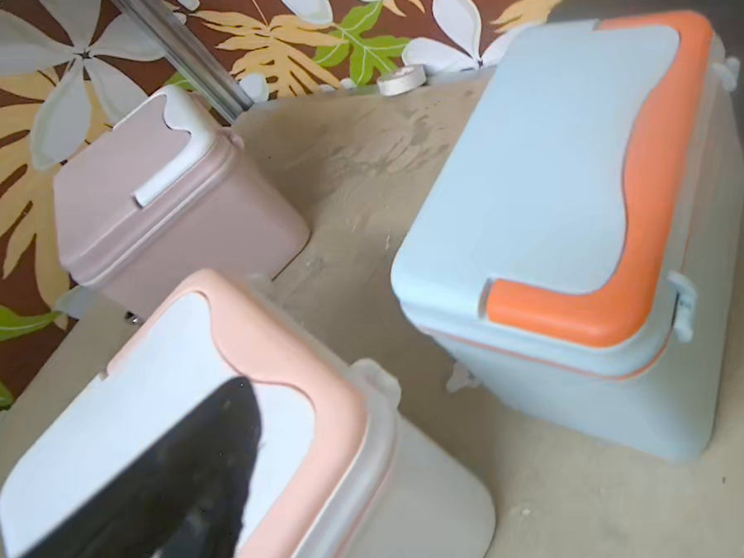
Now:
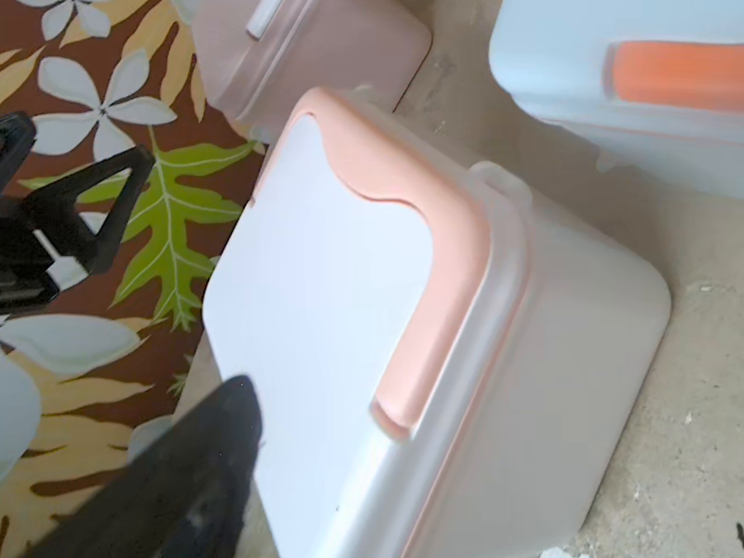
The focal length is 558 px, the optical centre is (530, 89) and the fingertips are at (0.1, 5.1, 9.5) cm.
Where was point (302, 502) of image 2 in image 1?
out of view
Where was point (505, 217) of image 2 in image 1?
[381, 411]
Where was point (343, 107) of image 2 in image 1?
[238, 291]
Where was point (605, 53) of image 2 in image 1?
[484, 283]
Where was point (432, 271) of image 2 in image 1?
[309, 451]
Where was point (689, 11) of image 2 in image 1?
[543, 266]
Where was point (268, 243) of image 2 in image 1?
[124, 416]
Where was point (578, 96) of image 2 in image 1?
[458, 313]
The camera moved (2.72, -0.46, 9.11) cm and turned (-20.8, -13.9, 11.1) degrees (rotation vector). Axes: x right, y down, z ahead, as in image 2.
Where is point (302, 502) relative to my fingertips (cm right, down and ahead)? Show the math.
Same point in image 1: out of view, so can't triangulate
Estimated depth ≈ 21.8 cm
Right of the camera ≈ -9.0 cm
Down from the camera ≈ 15.1 cm
From the fingertips = (right, down, depth) - fingertips = (-9.0, 15.1, 21.8) - (0.1, 5.1, 9.5) = (-9.1, 10.0, 12.3) cm
Would closing now pinch that exact spot? no
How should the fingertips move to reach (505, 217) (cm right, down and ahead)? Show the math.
Same point in image 1: (381, 411)
Lens distortion: small, but non-square pixels can throw off triangulation
Estimated depth ≈ 22.1 cm
Right of the camera ≈ -1.0 cm
Down from the camera ≈ 4.7 cm
From the fingertips = (right, down, depth) - fingertips = (-1.0, 4.7, 22.1) - (0.1, 5.1, 9.5) = (-1.1, -0.4, 12.6) cm
Would closing now pinch that exact spot? no
